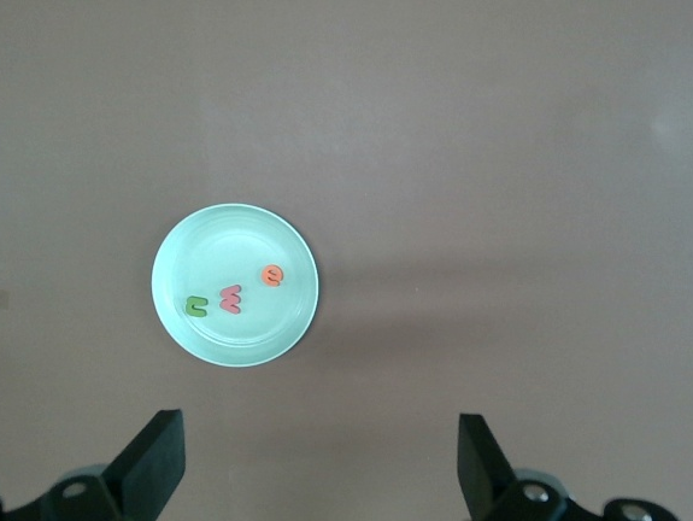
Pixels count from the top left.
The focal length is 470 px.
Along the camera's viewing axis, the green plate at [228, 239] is 57 centimetres out.
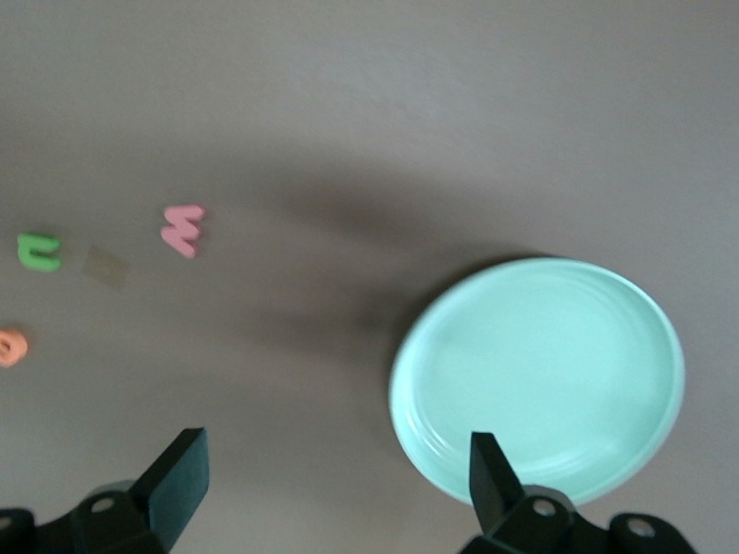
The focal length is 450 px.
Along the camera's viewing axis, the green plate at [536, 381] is 33 centimetres out.
